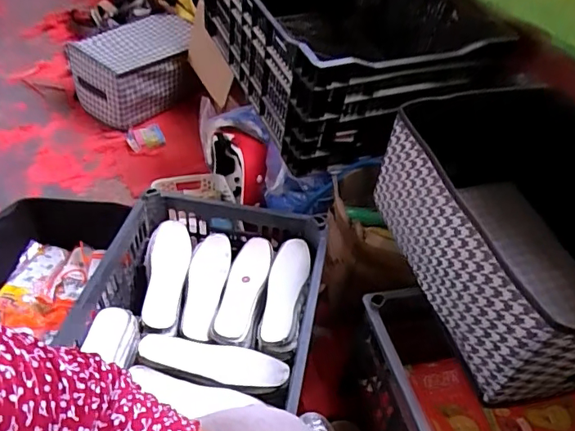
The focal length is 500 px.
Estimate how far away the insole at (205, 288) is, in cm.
85.4
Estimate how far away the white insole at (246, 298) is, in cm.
84.2
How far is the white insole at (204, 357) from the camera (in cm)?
75.8
